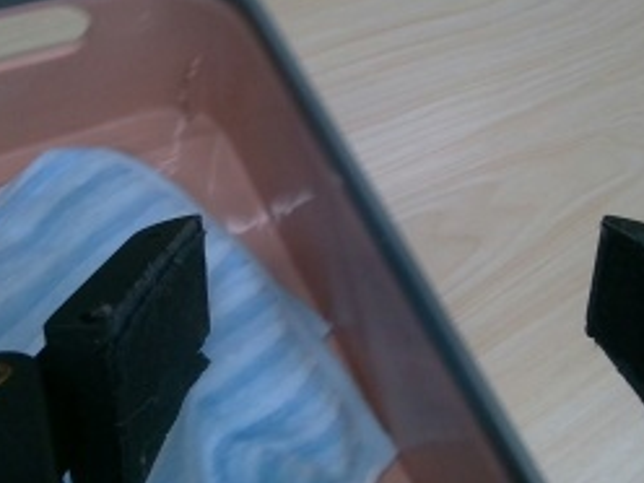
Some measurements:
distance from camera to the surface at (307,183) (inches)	8.6
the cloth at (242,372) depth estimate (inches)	7.8
